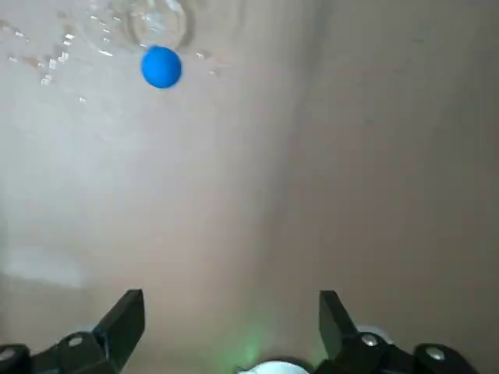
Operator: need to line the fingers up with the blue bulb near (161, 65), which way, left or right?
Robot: left
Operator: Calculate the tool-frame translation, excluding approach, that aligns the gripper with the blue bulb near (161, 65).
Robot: left 2.6 in, up 5.7 in
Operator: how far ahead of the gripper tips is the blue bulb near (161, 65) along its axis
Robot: 4.4 in
